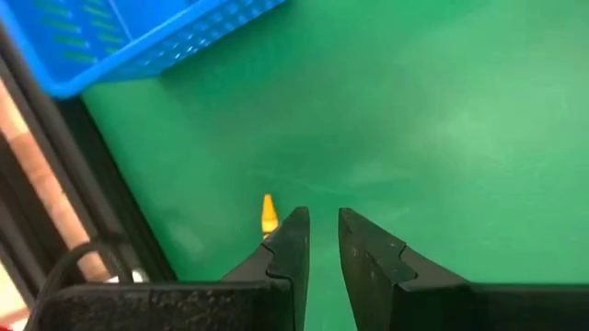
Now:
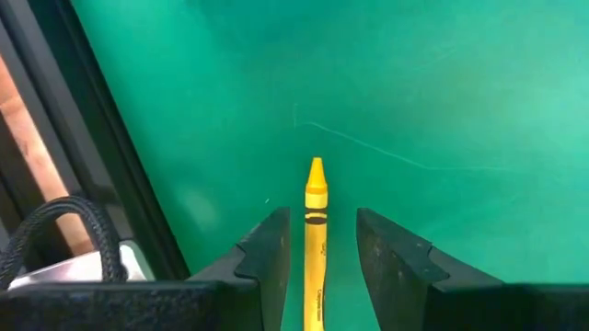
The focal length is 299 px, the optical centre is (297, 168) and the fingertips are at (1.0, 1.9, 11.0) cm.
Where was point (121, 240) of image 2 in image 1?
[132, 268]
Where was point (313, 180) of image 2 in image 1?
[266, 211]
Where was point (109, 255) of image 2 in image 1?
[124, 279]
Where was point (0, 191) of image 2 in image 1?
[34, 242]
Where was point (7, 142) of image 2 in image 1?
[37, 202]
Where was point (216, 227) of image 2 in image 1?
[203, 255]
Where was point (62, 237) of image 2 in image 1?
[80, 273]
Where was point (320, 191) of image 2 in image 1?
[270, 219]
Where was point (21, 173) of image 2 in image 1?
[48, 225]
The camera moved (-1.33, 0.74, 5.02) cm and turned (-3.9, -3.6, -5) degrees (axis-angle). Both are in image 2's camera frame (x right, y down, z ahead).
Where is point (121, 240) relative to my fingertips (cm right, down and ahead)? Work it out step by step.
Same point in image 1: (132, 268)
Lens distortion: small
With the camera's turn undone = (132, 268) rotated by (3.9, 3.6, 5) degrees = (152, 230)
Disparity in x = 152 − 121 = 31 px
Pixels from centre = 152 − 297 = -145 px
Depth = (focal length × move right − pixels from centre × move ahead) ÷ disparity = (299 × (-1.33) − (-145) × 5.02) ÷ 31 = (-397.67 − (-727.9)) ÷ 31 = 330.23 ÷ 31 = 10.7 cm
Right of the camera = (x − centre x) × depth ÷ focal length = (121 − 297) × 10.7 ÷ 299 = -6.3 cm
Down from the camera = (y − centre y) × depth ÷ focal length = (240 − 168) × 10.7 ÷ 299 = 2.6 cm
Offset = (right, down, depth) − fingertips = (-6.3, 2.6, 10.7) − (1.0, 1.9, 11.0) = (-7.3, 0.7, -0.3) cm
If I closed now, would that point be between the fingertips? no
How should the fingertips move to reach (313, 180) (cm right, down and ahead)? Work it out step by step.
Same point in image 1: (266, 211)
Lens distortion: small
With the camera's turn undone = (266, 211) rotated by (3.9, 3.6, 5) degrees = (282, 188)
Disparity in x = 282 − 313 = -31 px
Pixels from centre = 282 − 297 = -15 px
Depth = (focal length × move right − pixels from centre × move ahead) ÷ disparity = (299 × (-1.33) − (-15) × 5.02) ÷ (-31) = (-397.67 − (-75.3)) ÷ (-31) = -322.37 ÷ (-31) = 10.4 cm
Right of the camera = (x − centre x) × depth ÷ focal length = (313 − 297) × 10.4 ÷ 299 = 0.6 cm
Down from the camera = (y − centre y) × depth ÷ focal length = (180 − 168) × 10.4 ÷ 299 = 0.4 cm
Offset = (right, down, depth) − fingertips = (0.6, 0.4, 10.4) − (1.0, 1.9, 11.0) = (-0.4, -1.5, -0.6) cm
If I closed now, would that point be between the fingertips? maybe
